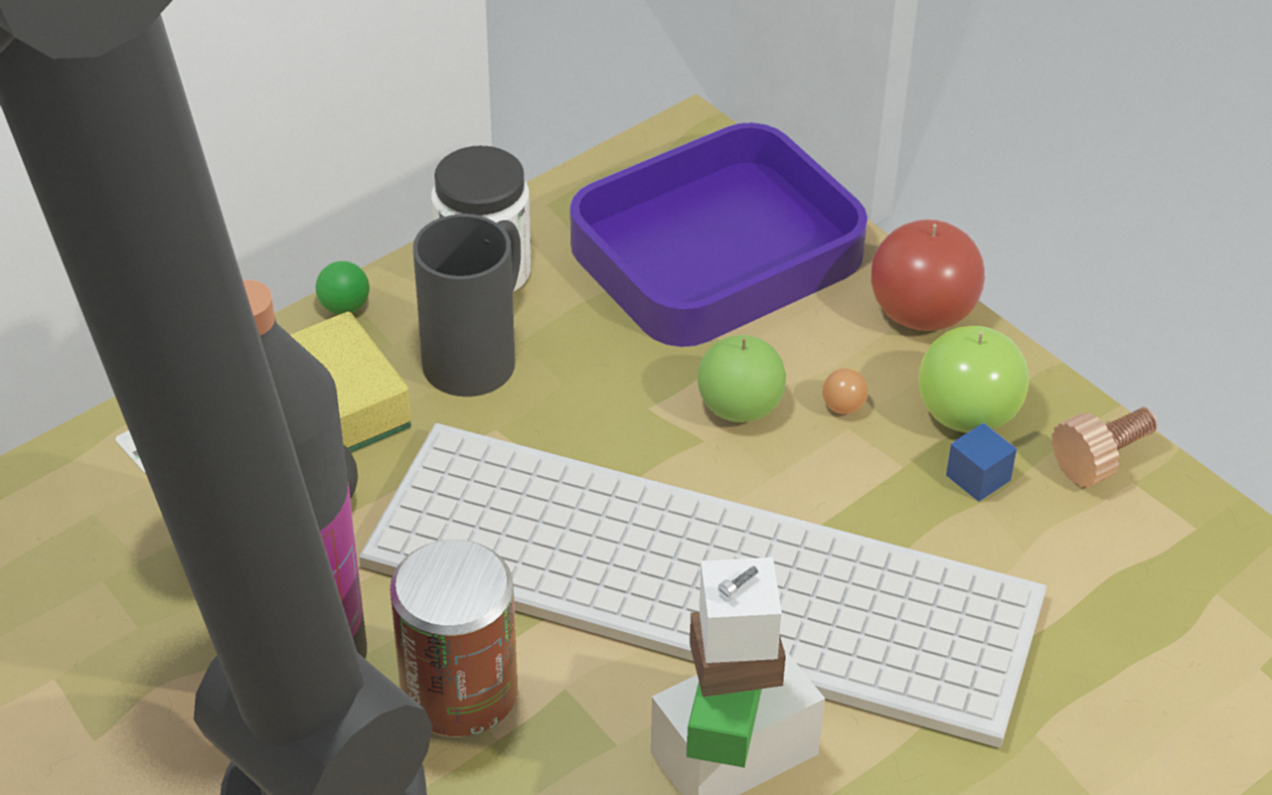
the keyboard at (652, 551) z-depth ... 1.5 meters.
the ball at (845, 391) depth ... 1.6 meters.
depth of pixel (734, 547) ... 1.5 meters.
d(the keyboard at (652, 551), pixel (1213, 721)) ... 0.4 meters.
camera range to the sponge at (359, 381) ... 1.6 meters.
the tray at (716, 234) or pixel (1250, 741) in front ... Pixel (1250, 741).
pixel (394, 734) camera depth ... 1.3 meters.
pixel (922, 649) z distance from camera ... 1.4 meters.
